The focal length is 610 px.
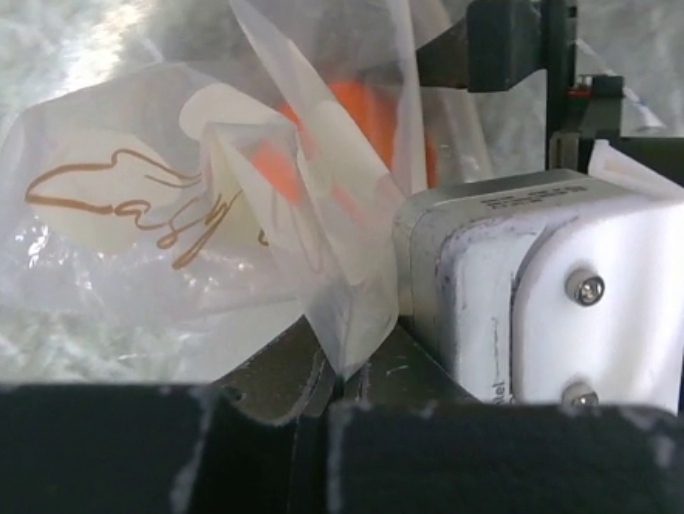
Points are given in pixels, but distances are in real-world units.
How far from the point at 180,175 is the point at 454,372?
0.170 m

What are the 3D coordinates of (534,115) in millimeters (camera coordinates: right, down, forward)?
(95, -70, 290)

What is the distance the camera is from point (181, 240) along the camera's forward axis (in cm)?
24.5

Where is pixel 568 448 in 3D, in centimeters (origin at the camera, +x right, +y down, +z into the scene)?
(1.2, 1.0, 3.2)

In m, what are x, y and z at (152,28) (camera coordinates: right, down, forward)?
(-0.077, -0.093, 0.244)

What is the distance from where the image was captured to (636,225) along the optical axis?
3.55 inches

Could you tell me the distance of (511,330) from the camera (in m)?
0.093

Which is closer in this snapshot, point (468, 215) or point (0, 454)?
point (0, 454)

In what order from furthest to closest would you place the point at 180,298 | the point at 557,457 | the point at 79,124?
the point at 180,298, the point at 79,124, the point at 557,457

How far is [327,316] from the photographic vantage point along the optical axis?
0.112 metres

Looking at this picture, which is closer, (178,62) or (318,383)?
(318,383)

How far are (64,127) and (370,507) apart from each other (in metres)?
0.243

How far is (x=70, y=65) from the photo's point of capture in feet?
0.805

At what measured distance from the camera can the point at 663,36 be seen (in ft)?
0.932

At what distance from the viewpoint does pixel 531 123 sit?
0.292m

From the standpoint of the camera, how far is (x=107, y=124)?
239 millimetres

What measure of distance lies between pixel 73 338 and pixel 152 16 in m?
0.154

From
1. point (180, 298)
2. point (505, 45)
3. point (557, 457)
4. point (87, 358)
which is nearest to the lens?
point (557, 457)

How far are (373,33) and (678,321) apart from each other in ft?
0.611

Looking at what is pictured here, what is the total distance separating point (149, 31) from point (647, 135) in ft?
0.820

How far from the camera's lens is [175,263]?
25.4cm

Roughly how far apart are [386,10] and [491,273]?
0.186 metres
